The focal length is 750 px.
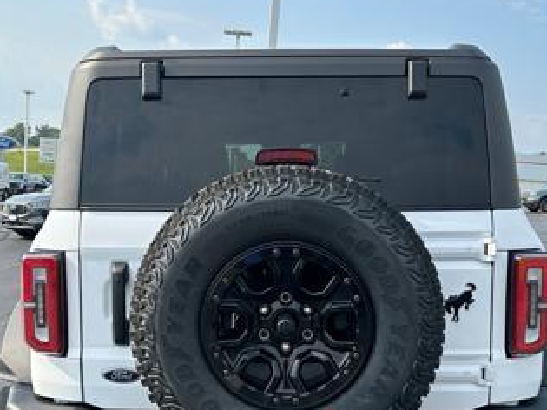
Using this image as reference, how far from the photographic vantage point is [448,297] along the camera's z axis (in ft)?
8.83

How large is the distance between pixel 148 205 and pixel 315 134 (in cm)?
71

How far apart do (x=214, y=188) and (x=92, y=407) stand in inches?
38.2

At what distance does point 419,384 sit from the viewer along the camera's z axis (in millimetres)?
2378

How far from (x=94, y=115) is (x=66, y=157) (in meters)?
0.20

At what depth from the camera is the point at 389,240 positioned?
2398 millimetres

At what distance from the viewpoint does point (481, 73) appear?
2976 mm

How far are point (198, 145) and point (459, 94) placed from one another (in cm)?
103

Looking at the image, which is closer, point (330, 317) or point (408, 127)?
point (330, 317)

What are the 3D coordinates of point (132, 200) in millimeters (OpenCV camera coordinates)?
(-536, -15, 2857)

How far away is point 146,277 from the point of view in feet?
7.95

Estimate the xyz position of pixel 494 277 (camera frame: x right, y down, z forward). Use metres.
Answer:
(0.80, 0.26, 2.72)

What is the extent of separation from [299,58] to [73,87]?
2.95ft

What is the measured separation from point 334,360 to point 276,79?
1170 mm

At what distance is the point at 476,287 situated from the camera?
2710 mm

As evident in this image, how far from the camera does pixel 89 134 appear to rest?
9.63 feet

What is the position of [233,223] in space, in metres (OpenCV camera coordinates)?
(-0.13, 0.06, 2.38)

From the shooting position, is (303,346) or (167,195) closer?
(303,346)

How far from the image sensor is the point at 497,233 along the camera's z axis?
2765 mm

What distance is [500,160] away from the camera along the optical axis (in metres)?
2.89
